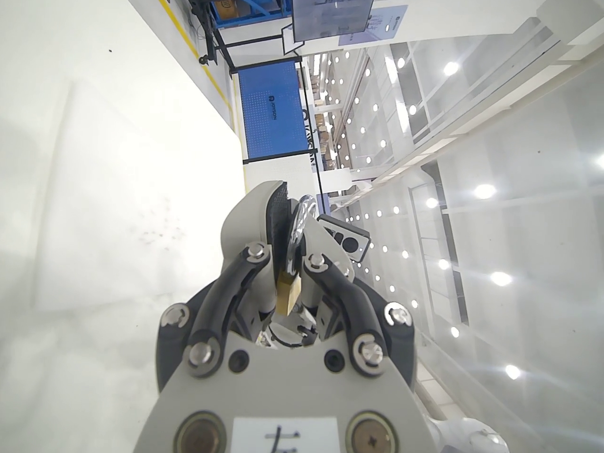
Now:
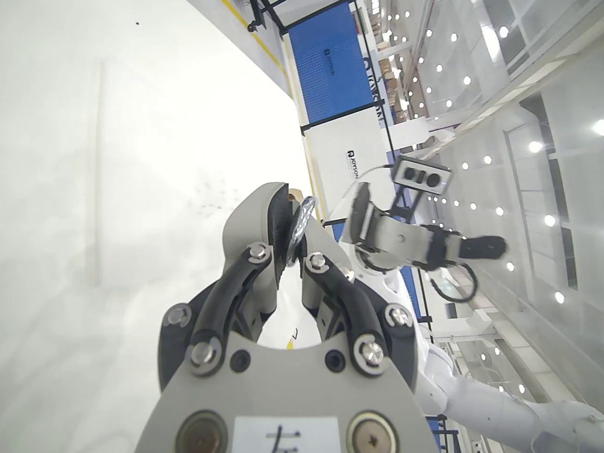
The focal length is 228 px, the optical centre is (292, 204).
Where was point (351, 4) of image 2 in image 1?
[297, 63]
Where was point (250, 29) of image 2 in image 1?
[201, 61]
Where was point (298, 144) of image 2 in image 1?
[240, 176]
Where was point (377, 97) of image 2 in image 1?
[311, 145]
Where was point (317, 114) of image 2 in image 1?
[256, 151]
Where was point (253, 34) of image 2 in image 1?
[204, 67]
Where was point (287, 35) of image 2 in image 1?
[236, 75]
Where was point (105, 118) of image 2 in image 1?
[67, 136]
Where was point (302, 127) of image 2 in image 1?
[244, 161]
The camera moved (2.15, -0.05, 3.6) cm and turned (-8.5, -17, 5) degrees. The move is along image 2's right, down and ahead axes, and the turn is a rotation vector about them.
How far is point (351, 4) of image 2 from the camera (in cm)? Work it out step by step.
Same point in image 1: (297, 63)
Lens distortion: too large to triangulate
Depth by eye ≈ 302.2 cm
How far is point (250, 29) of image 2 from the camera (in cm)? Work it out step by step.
Same point in image 1: (201, 61)
Lens distortion: too large to triangulate
Depth by eye ≈ 229.1 cm
